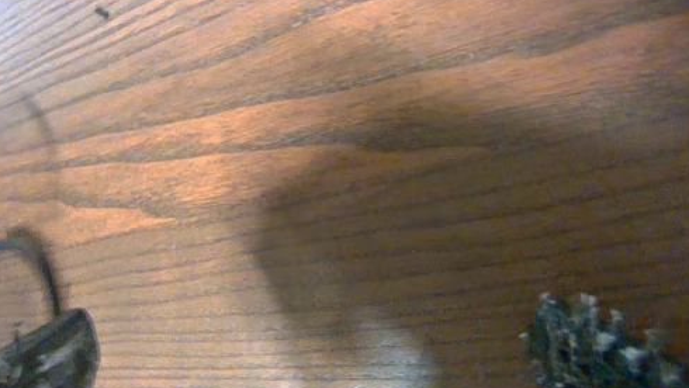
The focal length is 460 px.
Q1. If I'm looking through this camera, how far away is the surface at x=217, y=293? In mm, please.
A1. 138 mm.

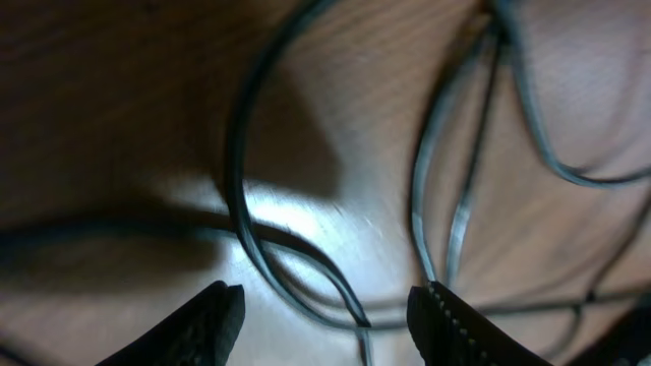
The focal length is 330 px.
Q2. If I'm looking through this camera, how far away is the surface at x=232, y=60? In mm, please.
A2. 80 mm.

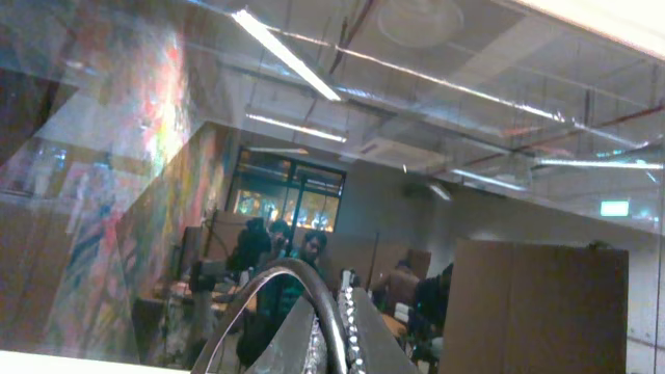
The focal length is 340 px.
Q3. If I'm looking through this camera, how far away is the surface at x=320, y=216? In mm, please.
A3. 784 mm.

